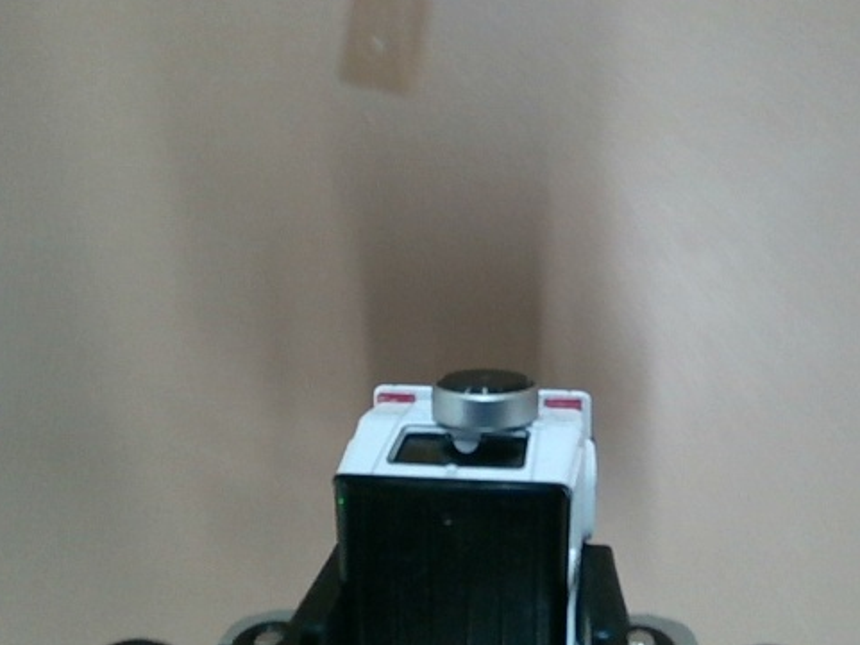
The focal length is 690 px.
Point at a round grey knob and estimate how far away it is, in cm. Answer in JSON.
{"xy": [472, 401], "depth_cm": 13.5}
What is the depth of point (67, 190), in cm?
21.3
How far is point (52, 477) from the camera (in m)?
0.230
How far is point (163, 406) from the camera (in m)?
0.224
